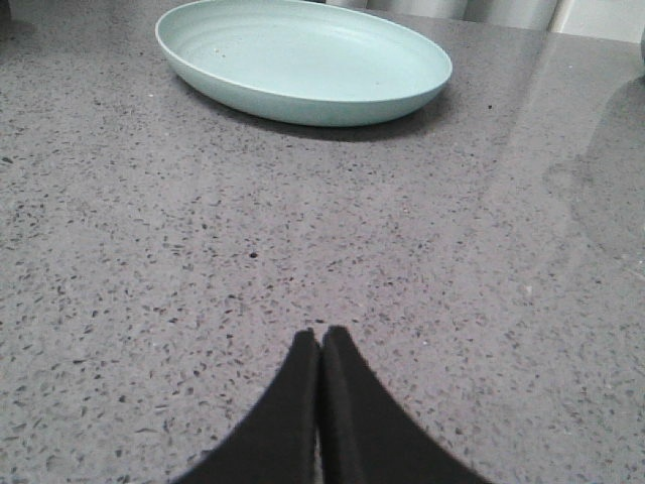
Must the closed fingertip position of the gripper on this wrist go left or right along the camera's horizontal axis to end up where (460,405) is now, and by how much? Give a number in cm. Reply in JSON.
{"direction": "right", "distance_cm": 4.2}

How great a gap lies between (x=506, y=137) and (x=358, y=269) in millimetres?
177

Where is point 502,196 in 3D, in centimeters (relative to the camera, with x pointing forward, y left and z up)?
(26.3, -9.3, 1.9)

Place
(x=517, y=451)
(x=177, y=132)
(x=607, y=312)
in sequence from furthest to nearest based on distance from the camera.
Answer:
(x=177, y=132) > (x=607, y=312) > (x=517, y=451)

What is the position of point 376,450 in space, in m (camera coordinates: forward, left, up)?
(0.068, -0.007, -0.030)

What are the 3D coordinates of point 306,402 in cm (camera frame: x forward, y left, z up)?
(8.1, 0.3, -2.8)

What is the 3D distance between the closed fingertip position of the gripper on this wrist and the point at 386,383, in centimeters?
5.0

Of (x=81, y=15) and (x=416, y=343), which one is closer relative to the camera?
(x=416, y=343)

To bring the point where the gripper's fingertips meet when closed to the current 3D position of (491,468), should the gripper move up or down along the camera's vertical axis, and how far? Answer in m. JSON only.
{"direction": "down", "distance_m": 0.036}

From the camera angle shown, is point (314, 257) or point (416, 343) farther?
point (314, 257)

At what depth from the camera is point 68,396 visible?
0.469 feet

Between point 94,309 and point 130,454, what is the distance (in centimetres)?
5.6

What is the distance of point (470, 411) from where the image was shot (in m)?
0.156

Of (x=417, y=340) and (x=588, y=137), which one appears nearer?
(x=417, y=340)

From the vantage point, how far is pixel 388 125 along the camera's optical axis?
12.28 inches

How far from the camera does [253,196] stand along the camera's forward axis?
233mm

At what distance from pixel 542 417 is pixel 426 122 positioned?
0.212 m

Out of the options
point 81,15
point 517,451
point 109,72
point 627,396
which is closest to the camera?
point 517,451

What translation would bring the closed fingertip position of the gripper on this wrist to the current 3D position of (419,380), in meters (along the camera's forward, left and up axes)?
(0.046, -0.030, -0.017)

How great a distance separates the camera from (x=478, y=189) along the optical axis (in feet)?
0.870

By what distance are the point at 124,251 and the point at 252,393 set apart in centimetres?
8.1

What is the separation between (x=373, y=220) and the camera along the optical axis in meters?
0.230

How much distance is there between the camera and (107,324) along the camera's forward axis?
6.48 inches

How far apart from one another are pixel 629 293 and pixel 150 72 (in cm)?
30.4

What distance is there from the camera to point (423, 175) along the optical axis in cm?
26.9

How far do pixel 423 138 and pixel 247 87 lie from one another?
11.2 centimetres

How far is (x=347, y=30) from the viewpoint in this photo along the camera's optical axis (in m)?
0.414
